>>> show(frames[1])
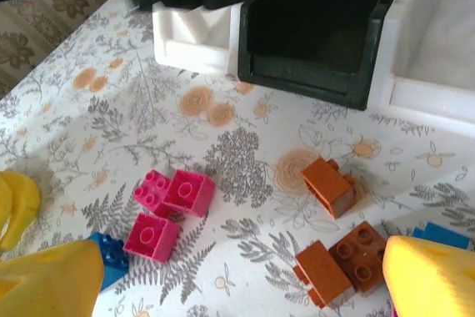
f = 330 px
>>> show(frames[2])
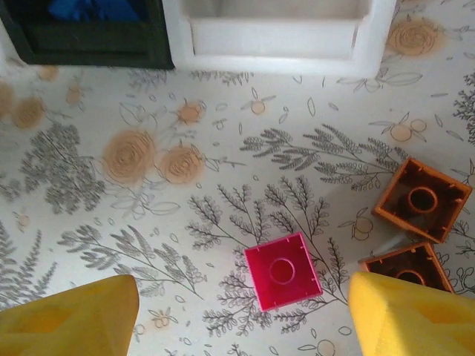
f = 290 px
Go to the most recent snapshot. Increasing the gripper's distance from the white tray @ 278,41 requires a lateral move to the left.
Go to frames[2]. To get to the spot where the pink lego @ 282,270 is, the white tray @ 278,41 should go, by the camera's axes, 0.1 centimeters right, 12.4 centimeters down and 0.8 centimeters back.
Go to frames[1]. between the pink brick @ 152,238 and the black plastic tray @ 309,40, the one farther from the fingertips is the black plastic tray.
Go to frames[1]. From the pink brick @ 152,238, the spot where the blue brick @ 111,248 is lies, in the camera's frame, 3.7 centimeters left, 1.2 centimeters down and 1.2 centimeters forward.
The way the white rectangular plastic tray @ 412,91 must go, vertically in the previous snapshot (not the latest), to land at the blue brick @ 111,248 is down.
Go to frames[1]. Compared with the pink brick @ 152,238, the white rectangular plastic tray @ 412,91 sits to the right in the photo.
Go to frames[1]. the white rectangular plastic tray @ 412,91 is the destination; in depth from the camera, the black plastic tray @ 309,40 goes closer
